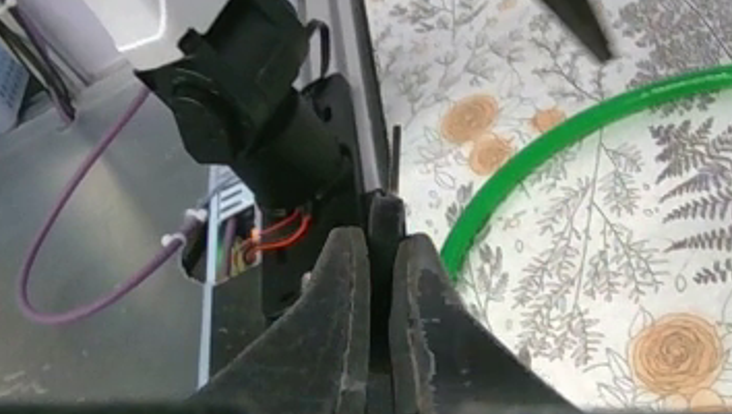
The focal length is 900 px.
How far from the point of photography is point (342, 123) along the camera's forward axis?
0.601 meters

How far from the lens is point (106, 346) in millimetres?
591

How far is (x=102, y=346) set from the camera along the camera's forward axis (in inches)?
23.33

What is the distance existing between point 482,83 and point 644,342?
22.5 centimetres

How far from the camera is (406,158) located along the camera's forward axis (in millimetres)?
561

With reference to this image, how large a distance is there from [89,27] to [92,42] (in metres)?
0.016

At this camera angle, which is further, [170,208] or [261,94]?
[170,208]

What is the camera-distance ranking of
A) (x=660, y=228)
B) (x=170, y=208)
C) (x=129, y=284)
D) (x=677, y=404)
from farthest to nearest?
(x=170, y=208) → (x=129, y=284) → (x=660, y=228) → (x=677, y=404)

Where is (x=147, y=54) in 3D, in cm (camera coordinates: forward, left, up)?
(46.9, 11.5, 8.1)

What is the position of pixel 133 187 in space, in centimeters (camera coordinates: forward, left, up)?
(70.1, 18.0, 1.6)

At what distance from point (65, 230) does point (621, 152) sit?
444mm

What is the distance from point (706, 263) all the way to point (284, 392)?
36.3 centimetres

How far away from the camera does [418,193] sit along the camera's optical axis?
53.5cm

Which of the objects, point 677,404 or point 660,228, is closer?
point 677,404

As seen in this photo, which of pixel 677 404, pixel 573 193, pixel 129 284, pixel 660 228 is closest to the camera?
pixel 677 404

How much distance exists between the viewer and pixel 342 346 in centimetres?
9.5

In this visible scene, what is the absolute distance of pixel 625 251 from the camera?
1.424 ft

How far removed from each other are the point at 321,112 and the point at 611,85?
0.202 m

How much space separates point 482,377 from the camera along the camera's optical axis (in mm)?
86

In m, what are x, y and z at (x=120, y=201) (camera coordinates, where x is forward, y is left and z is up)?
(0.695, 0.188, 0.005)

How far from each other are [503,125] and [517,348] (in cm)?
15.5

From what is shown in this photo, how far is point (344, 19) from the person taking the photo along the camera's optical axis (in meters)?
0.702

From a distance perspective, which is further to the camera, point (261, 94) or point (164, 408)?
point (261, 94)
